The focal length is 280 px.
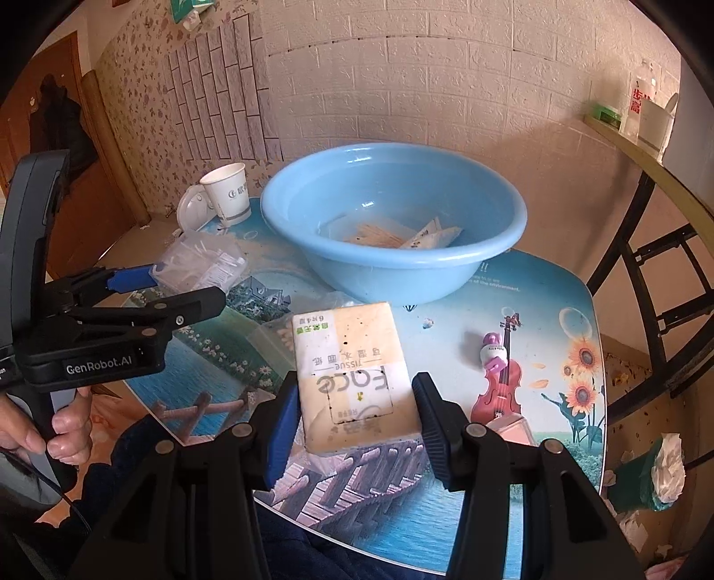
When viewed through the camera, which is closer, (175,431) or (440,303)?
(175,431)

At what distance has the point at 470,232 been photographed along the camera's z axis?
0.924ft

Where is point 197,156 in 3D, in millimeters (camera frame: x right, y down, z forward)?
(-760, -710, 984)

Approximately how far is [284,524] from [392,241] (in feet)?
0.948

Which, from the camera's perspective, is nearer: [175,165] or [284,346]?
[284,346]

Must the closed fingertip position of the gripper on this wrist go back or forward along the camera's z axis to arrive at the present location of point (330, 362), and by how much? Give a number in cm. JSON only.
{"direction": "back", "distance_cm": 2.2}

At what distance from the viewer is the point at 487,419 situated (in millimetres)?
182

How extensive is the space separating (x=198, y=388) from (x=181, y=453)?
0.567 feet

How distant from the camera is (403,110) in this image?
56.5 centimetres

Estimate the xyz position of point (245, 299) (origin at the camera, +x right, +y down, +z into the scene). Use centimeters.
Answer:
(-12.0, -0.7, 27.5)

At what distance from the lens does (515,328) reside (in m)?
0.235

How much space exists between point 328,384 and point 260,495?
0.128 metres

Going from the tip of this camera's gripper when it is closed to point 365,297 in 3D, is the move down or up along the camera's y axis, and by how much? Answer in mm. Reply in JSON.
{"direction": "up", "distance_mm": 45}

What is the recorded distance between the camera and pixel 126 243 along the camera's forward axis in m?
1.493

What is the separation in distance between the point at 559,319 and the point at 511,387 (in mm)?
112

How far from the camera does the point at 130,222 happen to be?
1.613m

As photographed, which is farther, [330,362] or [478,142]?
[478,142]

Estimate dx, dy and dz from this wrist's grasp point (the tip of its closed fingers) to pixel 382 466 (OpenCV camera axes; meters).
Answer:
(0.016, 0.075, 0.036)

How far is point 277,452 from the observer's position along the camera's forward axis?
0.072m

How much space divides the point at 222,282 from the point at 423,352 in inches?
6.56

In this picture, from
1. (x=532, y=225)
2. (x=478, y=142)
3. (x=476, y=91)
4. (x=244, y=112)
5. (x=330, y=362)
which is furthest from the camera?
(x=244, y=112)

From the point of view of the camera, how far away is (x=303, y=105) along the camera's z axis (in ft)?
2.129

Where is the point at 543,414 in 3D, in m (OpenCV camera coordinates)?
(0.155, 0.090, 0.176)

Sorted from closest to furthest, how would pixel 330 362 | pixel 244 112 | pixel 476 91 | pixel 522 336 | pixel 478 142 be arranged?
pixel 330 362 → pixel 522 336 → pixel 476 91 → pixel 478 142 → pixel 244 112

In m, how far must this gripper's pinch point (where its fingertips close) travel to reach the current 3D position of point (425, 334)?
0.124

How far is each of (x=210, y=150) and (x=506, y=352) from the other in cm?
128.1

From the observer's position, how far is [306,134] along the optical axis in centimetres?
73.0
